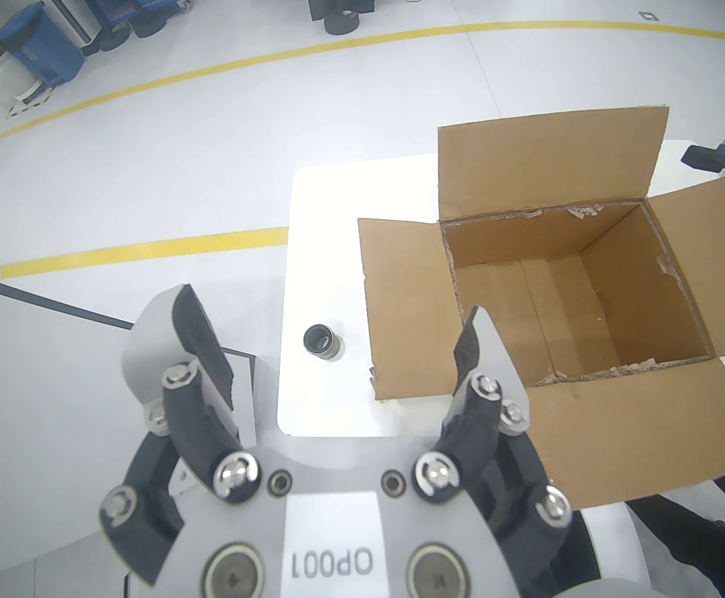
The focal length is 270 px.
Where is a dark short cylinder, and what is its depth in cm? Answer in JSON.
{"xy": [320, 341], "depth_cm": 44.3}
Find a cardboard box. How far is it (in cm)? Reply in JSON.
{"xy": [600, 283], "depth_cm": 46.1}
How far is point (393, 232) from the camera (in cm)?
35.8
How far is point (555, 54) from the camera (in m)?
1.534
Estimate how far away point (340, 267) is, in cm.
56.0
